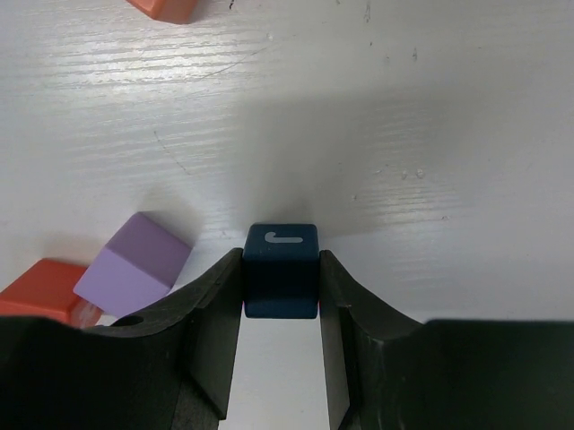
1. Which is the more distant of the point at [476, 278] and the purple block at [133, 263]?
The point at [476, 278]
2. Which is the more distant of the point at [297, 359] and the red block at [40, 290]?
The point at [297, 359]
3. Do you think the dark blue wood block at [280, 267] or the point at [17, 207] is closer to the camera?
The dark blue wood block at [280, 267]
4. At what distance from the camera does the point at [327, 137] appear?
14.0 cm
